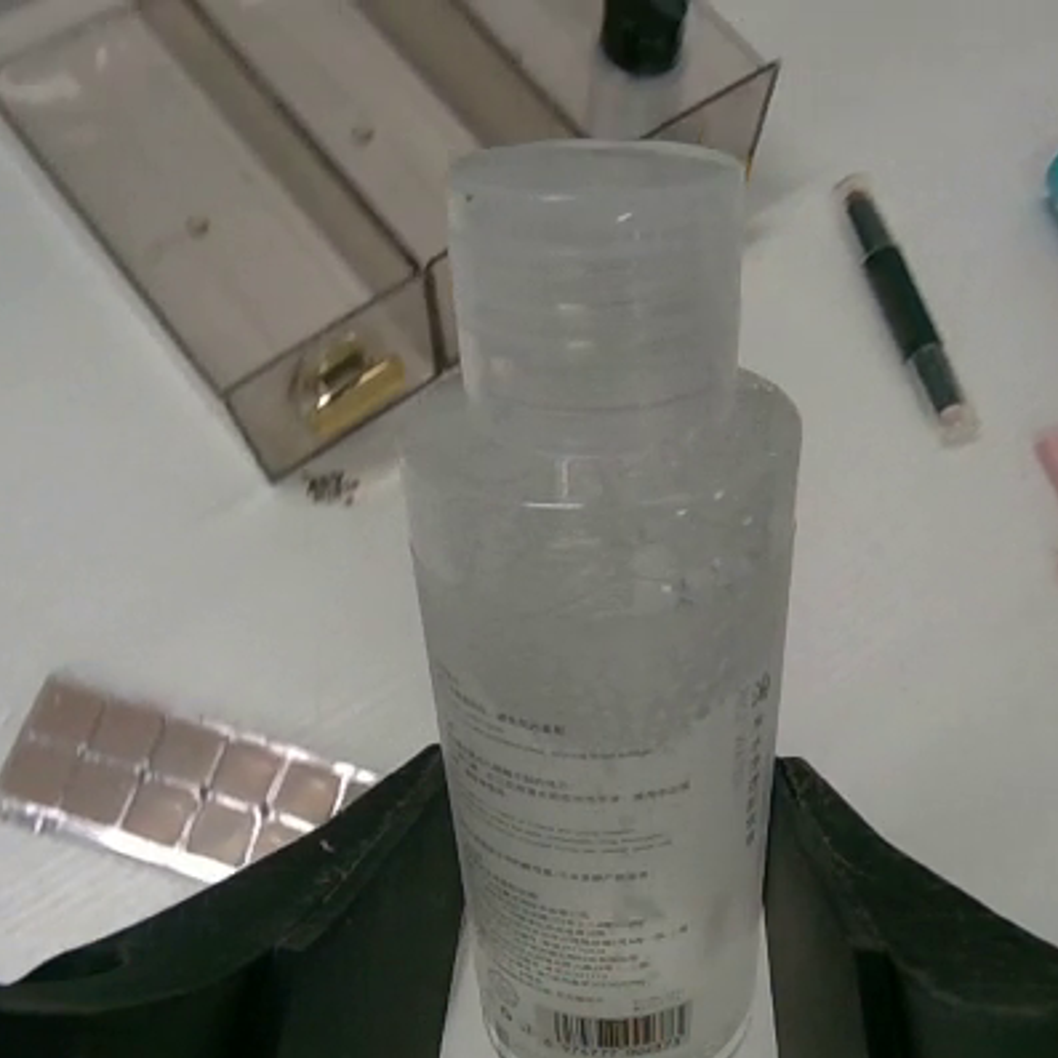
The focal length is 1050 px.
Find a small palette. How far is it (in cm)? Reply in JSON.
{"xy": [195, 798], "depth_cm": 34.0}
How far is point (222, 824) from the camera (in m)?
0.34
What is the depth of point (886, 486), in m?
0.41
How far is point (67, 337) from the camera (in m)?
0.39
